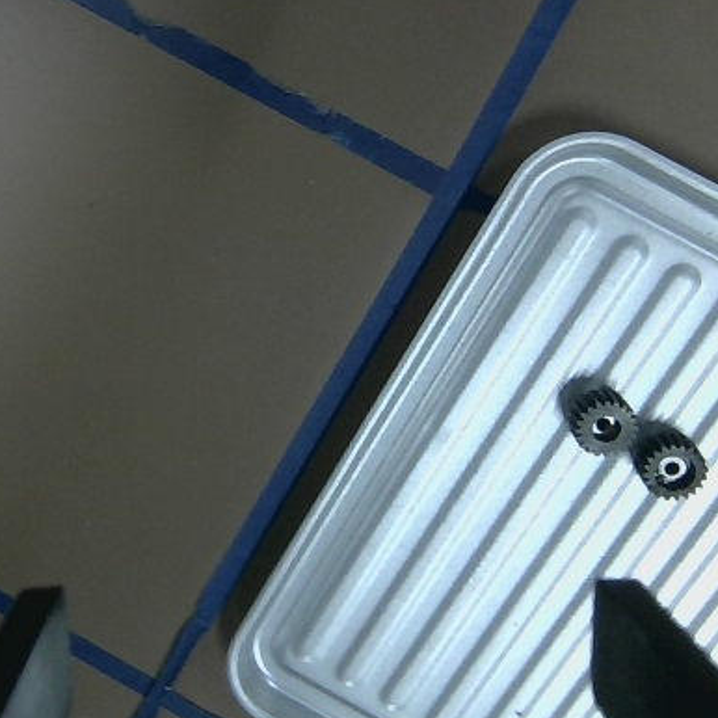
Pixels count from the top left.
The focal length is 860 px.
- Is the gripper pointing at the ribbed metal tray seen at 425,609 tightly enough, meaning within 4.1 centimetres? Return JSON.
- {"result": false}
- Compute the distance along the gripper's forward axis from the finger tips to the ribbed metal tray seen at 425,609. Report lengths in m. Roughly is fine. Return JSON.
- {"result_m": 0.17}
